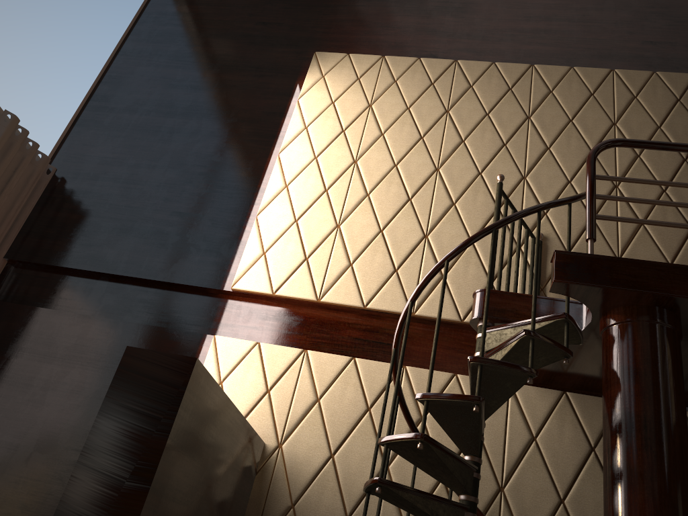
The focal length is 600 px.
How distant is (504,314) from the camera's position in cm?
293

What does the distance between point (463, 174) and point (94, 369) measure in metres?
2.78

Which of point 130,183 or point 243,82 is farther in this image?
point 243,82

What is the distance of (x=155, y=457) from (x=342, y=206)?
95.0 inches

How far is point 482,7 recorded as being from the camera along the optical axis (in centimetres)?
524

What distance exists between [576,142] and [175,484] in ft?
11.5

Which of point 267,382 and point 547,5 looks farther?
point 547,5

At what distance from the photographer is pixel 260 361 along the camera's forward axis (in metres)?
3.61

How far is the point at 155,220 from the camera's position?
4.33 metres

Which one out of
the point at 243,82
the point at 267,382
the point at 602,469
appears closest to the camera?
the point at 602,469

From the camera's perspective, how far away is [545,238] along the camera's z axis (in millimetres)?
3873

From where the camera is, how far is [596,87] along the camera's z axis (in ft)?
14.9

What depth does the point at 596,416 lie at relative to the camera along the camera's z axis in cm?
323

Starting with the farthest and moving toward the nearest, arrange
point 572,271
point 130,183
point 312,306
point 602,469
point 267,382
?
point 130,183 > point 312,306 > point 267,382 > point 602,469 > point 572,271

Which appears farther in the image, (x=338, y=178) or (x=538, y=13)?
(x=538, y=13)

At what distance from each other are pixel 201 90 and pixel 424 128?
193 cm

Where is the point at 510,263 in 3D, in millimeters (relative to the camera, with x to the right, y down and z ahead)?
(939, 28, 3363)

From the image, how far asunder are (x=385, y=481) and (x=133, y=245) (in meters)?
2.65

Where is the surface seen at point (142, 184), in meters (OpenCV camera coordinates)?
(-1.53, -0.56, 4.53)

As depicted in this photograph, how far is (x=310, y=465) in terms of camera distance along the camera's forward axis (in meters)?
3.25

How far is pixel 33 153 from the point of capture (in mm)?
4437

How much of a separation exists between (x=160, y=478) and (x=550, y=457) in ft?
6.68

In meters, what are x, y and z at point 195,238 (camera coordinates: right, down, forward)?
(-1.04, -0.13, 4.20)
